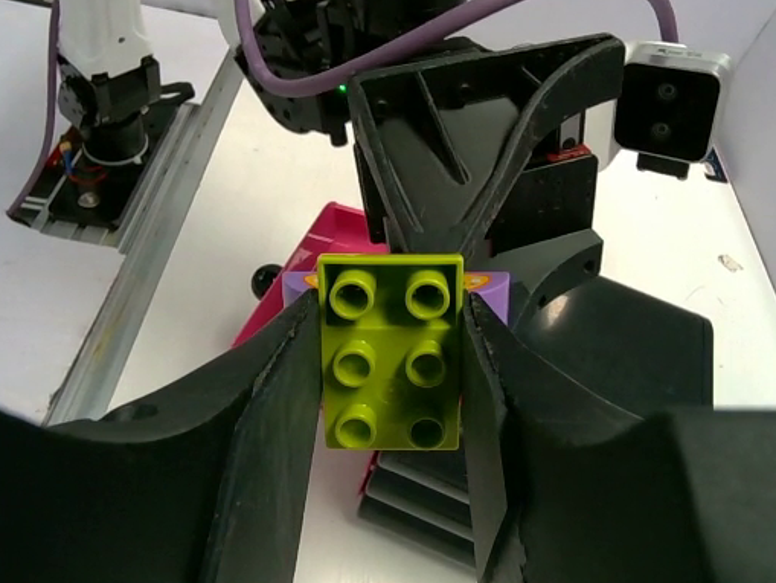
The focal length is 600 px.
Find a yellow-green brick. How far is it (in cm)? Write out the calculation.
Position in the image: (391, 371)
Edges: (389, 255), (389, 450)
Size in pixels = 450 − 255 = 195 px
Real size ≈ 4.6 cm
Depth = focal length × real size ÷ size in pixels = 600 × 4.6 ÷ 195 = 14.2 cm
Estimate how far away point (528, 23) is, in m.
0.853
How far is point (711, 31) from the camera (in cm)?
85.0
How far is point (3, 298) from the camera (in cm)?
53.0
